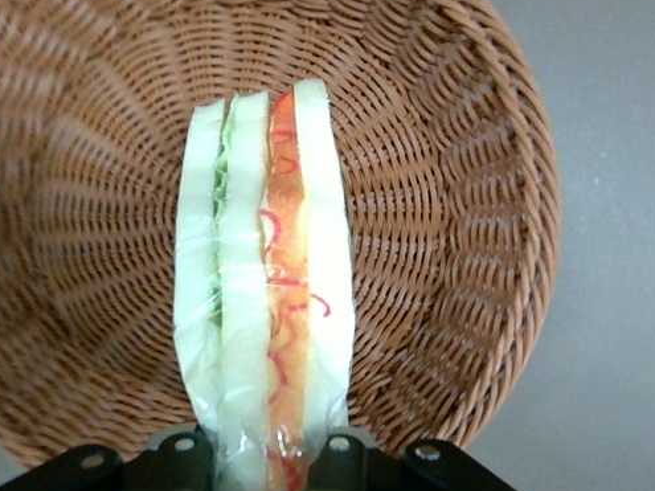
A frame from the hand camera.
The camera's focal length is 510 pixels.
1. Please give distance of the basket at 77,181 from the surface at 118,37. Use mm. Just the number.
76
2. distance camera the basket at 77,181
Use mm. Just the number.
258
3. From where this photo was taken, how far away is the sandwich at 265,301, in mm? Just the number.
142
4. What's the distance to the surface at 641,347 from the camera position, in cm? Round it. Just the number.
29
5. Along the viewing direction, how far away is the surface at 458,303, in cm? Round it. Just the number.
26
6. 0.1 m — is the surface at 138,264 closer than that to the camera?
no
